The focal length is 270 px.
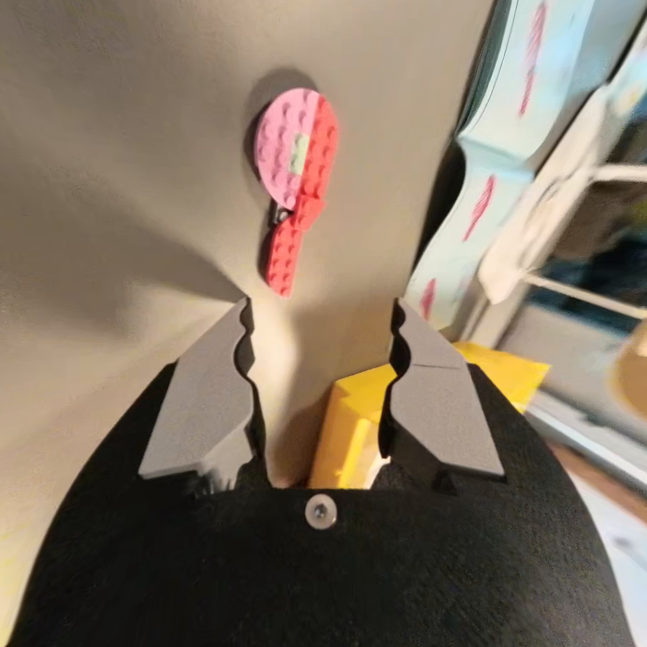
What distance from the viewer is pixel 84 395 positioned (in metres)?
0.124

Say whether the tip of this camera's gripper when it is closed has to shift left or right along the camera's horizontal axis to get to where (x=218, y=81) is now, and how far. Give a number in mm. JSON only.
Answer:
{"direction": "left", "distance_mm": 38}

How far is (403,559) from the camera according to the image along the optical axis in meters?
0.044

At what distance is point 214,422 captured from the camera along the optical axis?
0.071m

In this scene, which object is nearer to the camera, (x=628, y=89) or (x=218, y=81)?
(x=218, y=81)

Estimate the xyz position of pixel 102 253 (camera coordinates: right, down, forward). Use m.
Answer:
(-0.084, -0.027, 0.103)

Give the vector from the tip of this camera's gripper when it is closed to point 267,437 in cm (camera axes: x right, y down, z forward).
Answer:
(-4.7, 10.9, 7.4)

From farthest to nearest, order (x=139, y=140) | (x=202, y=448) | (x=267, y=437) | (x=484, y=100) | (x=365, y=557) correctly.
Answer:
(x=267, y=437) → (x=484, y=100) → (x=139, y=140) → (x=202, y=448) → (x=365, y=557)

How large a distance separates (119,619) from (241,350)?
6.8 centimetres

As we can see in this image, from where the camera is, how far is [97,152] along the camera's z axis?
0.090 meters

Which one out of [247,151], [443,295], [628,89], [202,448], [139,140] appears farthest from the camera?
[628,89]

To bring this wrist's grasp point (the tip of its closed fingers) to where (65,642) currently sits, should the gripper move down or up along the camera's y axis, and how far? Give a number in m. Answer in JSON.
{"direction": "down", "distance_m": 0.057}

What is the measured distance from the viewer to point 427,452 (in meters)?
0.064

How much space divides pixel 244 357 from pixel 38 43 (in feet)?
0.341

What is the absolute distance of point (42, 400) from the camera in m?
0.115

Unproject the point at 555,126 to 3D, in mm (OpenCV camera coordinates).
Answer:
(231, -196, 270)

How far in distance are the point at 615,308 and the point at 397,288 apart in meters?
0.285

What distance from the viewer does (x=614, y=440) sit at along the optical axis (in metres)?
2.894

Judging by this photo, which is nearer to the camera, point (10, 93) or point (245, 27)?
point (10, 93)

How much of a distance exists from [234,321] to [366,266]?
11.9cm

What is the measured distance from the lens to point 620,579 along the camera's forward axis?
11.050 ft

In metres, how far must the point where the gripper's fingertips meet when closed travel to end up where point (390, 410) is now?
0.090

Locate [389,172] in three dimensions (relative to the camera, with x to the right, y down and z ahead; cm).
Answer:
(4.1, -9.5, 17.0)

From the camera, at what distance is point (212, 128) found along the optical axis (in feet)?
0.344

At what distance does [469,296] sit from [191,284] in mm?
334

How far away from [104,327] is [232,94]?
4.21 inches

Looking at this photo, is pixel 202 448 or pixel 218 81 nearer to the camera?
pixel 202 448
